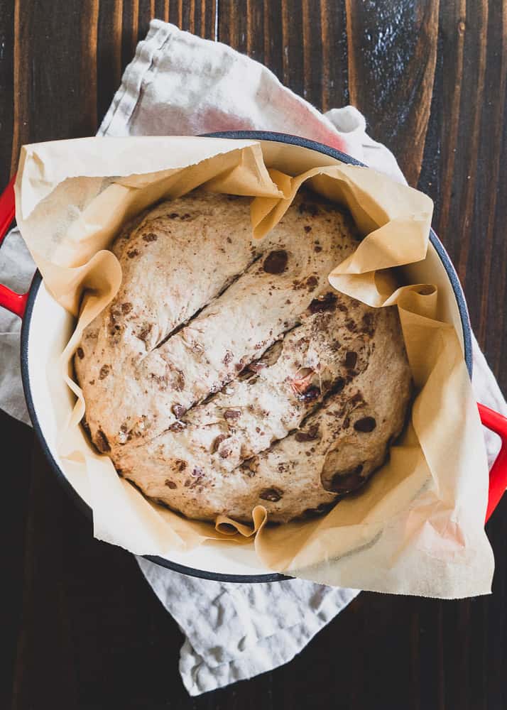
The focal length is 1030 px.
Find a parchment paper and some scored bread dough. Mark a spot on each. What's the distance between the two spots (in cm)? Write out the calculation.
Parchment paper: pixel (442, 424), depth ≈ 58.3 cm
Scored bread dough: pixel (242, 361), depth ≈ 61.7 cm
Gap across the image ≈ 11.8 cm
Depth gap = 61.7 − 58.3 = 3.4 cm
Distance = √(gap across the image² + depth gap²) = √(11.8² + 3.4²) = 12.3 cm
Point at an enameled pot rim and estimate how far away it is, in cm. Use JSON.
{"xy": [38, 283], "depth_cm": 56.9}
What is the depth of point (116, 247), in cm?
63.1
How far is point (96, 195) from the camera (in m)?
0.589
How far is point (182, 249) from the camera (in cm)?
62.1
